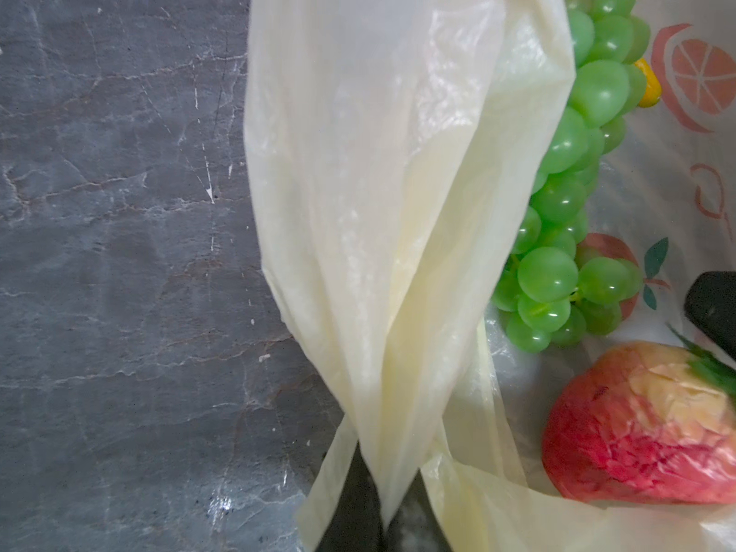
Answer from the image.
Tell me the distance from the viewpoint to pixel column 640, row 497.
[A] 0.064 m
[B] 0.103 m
[B] 0.103 m
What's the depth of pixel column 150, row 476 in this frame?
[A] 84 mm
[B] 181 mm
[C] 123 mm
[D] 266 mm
[C] 123 mm
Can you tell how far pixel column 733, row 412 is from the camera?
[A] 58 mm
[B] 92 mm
[B] 92 mm
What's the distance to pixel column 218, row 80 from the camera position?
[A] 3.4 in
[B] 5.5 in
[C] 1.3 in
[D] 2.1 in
[B] 5.5 in
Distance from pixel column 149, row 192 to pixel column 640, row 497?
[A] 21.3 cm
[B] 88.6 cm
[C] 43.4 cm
[A] 21.3 cm
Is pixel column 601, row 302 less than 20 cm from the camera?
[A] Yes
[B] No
[A] Yes
